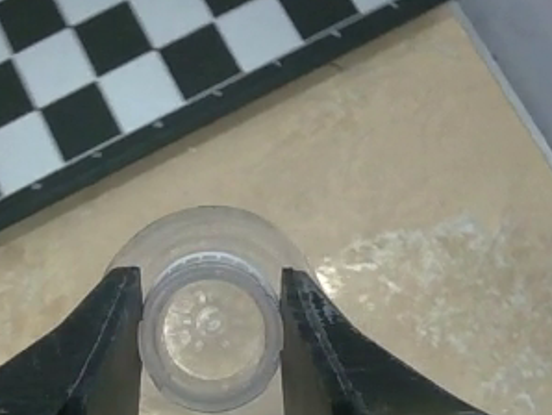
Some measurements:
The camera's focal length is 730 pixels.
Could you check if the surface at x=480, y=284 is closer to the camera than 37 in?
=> yes
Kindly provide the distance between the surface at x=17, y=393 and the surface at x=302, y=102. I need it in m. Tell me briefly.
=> The estimated distance from the surface at x=302, y=102 to the surface at x=17, y=393 is 0.336 m.
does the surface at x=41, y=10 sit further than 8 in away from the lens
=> yes
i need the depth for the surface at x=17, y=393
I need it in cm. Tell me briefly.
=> The surface at x=17, y=393 sits 8.0 cm from the camera.
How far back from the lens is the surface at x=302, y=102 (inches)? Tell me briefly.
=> The surface at x=302, y=102 has a depth from the camera of 15.9 in.
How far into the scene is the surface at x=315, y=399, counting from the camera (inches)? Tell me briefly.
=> The range from the camera to the surface at x=315, y=399 is 3.3 in.
